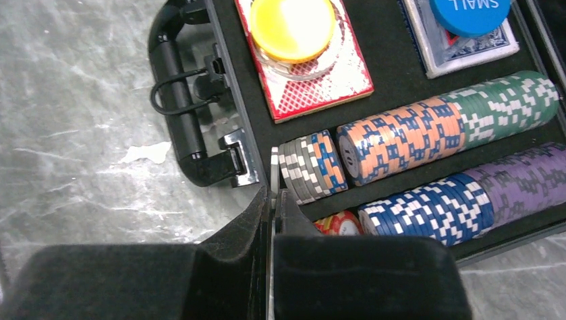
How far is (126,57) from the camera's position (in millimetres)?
239

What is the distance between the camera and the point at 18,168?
0.227 meters

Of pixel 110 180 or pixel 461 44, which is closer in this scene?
pixel 461 44

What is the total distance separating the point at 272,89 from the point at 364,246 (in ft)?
0.507

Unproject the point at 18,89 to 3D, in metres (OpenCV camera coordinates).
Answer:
(-0.210, -0.056, 0.234)

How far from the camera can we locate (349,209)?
7.27 inches

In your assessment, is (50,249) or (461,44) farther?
(461,44)

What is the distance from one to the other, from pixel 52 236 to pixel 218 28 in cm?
19.6

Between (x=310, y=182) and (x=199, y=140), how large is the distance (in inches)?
3.66

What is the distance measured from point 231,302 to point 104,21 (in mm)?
273

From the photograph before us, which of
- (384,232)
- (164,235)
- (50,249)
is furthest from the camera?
(164,235)

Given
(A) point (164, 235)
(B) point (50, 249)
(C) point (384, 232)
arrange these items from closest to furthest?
(B) point (50, 249) → (C) point (384, 232) → (A) point (164, 235)

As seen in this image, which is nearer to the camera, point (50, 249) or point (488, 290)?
point (50, 249)

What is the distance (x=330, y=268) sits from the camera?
0.032 metres

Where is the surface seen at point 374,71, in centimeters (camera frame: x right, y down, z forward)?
(6.0, -5.8, 18.9)

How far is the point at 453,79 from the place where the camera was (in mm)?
191

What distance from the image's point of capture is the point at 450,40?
0.177 meters

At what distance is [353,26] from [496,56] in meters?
0.097

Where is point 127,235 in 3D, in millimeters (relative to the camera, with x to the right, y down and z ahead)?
(-118, 57, 223)

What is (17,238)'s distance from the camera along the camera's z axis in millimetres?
221

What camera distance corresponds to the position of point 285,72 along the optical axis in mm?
174

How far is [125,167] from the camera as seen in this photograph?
0.752 feet

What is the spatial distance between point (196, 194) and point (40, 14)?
7.79 inches
